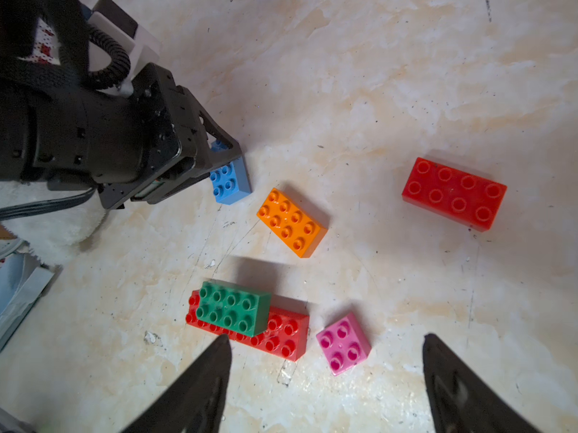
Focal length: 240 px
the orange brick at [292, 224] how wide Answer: 0.032 m.
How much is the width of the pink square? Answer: 0.035 m.
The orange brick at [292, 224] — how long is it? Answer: 0.067 m.
